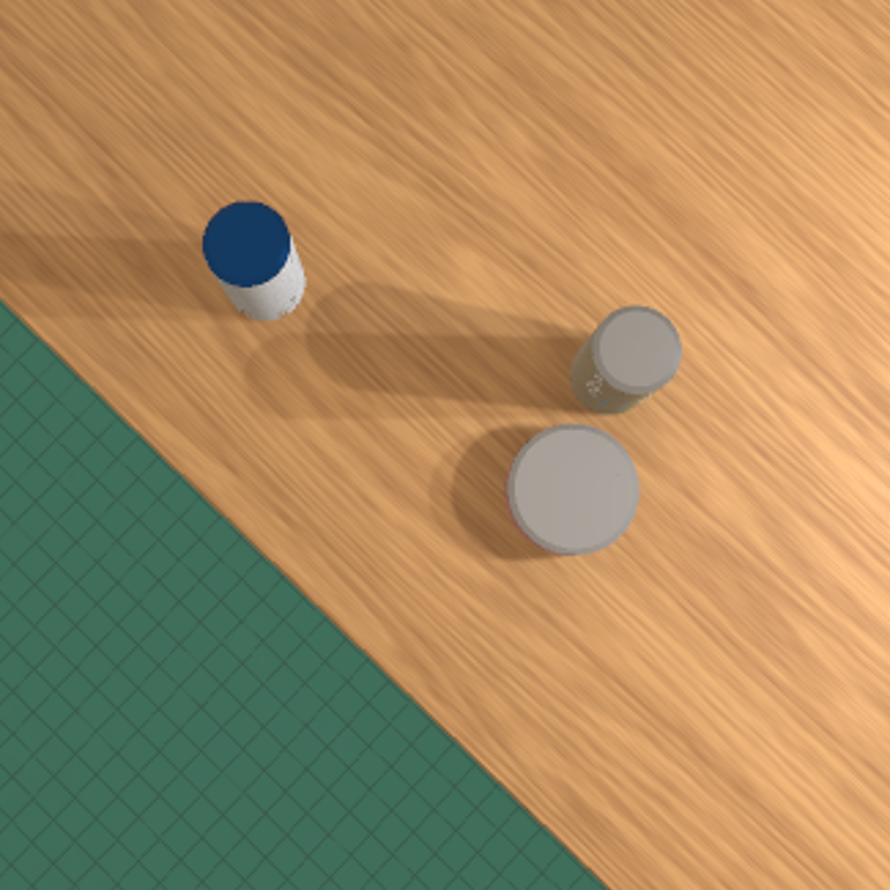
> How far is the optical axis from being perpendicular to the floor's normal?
85 degrees
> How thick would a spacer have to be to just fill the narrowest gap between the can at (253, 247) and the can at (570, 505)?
17.9 centimeters
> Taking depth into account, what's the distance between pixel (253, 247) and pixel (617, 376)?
22.8 centimeters
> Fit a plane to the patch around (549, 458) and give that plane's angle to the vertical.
90 degrees
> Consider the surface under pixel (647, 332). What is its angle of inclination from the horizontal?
1 degree
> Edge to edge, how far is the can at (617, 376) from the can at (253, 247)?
18.7 centimeters
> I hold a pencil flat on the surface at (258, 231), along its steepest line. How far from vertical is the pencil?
90 degrees
